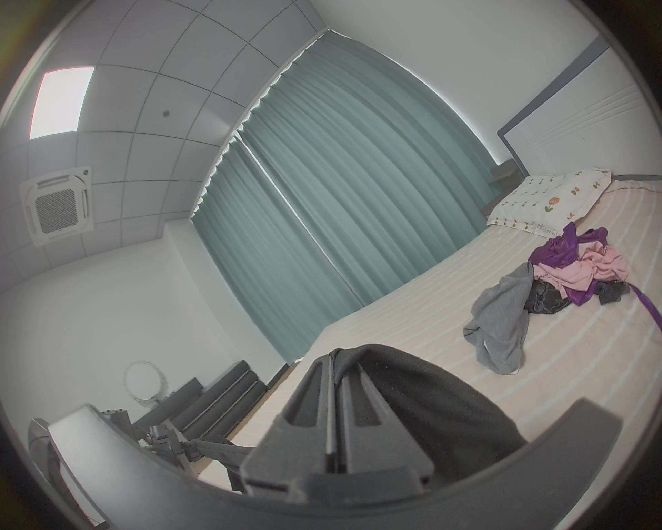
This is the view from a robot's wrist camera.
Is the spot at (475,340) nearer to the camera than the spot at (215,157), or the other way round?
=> the spot at (475,340)
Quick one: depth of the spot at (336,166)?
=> around 148 cm
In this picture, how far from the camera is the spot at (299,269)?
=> around 192 cm
